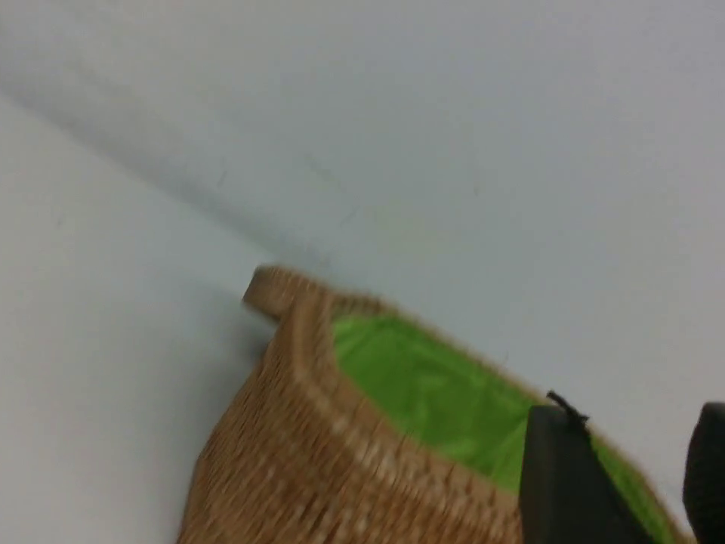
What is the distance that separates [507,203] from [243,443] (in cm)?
54.0

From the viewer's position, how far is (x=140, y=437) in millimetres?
409

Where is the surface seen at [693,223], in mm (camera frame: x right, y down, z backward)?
(387, -57, -799)

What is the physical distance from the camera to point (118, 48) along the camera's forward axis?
0.748 m

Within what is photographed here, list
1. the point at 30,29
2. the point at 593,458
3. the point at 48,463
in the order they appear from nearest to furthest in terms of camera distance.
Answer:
the point at 593,458 → the point at 48,463 → the point at 30,29

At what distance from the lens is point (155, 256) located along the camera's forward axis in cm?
63.0

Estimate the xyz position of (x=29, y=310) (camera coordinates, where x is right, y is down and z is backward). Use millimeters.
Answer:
(-218, 26, -451)

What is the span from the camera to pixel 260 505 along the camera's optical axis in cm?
31.0

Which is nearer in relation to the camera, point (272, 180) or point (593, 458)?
point (593, 458)

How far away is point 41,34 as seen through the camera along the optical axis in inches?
29.30

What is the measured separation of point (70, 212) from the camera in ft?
1.987

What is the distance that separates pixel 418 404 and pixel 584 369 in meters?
0.487

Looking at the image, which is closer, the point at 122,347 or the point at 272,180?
the point at 122,347

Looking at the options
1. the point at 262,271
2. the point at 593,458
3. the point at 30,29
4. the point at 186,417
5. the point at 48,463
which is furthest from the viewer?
the point at 30,29

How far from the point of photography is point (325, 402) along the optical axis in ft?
0.983

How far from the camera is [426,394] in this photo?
18.10 inches

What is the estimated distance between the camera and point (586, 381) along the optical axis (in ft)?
2.904

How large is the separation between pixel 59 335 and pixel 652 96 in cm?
63.5

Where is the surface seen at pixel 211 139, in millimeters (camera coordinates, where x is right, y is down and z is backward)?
(-173, -152, -785)

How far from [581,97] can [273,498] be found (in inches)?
23.52

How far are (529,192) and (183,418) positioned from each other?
49.9 centimetres

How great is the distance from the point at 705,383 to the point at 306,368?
0.744 metres

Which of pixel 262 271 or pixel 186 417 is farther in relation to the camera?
pixel 262 271
